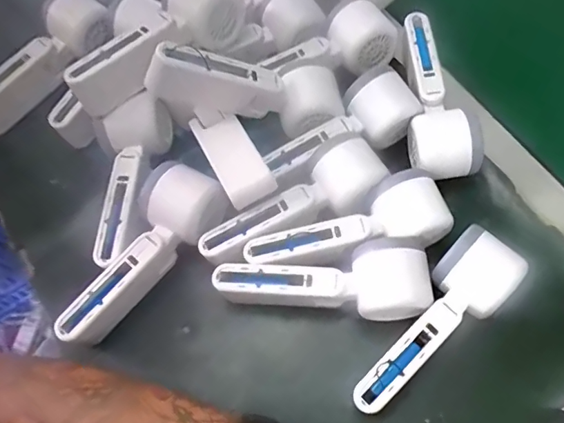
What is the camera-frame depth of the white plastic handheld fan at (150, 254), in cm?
38.4
